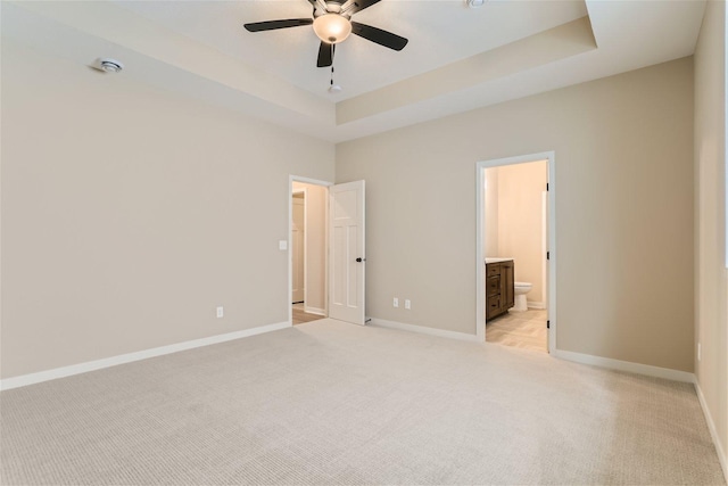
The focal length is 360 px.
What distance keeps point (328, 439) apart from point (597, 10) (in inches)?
127

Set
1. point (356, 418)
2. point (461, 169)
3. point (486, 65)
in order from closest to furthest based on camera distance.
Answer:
point (356, 418), point (486, 65), point (461, 169)

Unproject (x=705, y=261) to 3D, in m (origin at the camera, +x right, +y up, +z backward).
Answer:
(2.24, -0.12, -2.36)

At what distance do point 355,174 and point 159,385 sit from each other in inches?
141

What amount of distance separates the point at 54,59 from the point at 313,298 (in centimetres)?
427

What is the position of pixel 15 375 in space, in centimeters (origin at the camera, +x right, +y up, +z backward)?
(-274, -104, -283)

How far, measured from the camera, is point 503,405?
247cm

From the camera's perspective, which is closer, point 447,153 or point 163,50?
point 163,50

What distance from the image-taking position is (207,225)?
13.3 ft

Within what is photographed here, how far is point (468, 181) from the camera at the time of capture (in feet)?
13.8

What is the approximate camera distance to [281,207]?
4789 mm

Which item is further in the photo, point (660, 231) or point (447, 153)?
point (447, 153)

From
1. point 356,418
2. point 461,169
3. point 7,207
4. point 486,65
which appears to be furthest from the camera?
point 461,169

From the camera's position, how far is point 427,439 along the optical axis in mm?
2049

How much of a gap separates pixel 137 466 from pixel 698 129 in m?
4.18

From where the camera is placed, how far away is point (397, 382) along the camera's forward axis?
2891 mm

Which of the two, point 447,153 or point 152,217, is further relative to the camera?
point 447,153

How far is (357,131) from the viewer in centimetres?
496

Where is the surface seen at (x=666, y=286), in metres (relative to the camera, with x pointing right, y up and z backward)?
(2.54, -0.36, -3.03)

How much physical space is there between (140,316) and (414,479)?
3075 mm

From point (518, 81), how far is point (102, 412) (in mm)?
4276

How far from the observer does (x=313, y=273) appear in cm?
607

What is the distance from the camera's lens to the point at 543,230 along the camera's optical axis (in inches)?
251
